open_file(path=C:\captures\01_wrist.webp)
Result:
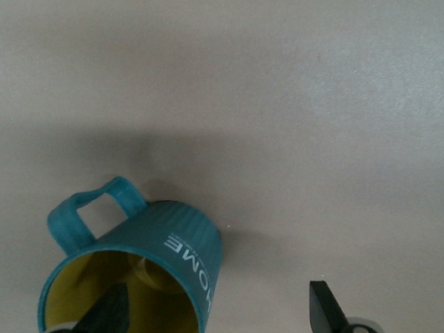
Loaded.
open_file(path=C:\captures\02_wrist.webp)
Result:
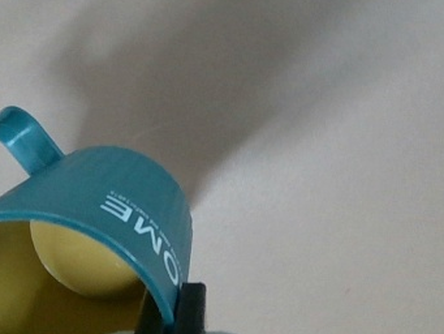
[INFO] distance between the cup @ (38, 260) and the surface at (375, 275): 18.2 centimeters
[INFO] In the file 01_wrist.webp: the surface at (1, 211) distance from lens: 25.8 centimeters
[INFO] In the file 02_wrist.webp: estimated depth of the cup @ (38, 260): 22.3 centimeters
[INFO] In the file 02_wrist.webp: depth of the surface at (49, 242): 22.4 centimeters
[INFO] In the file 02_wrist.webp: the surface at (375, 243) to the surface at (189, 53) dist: 14.7 centimeters
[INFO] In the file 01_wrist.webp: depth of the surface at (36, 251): 26.1 centimeters
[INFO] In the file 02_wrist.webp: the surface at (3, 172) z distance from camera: 27.2 centimeters
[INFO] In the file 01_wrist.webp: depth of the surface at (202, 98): 22.8 centimeters
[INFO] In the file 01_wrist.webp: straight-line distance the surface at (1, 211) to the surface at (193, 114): 16.9 centimeters
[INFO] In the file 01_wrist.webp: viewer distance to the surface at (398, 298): 23.4 centimeters
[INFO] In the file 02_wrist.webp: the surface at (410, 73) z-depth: 26.2 centimeters
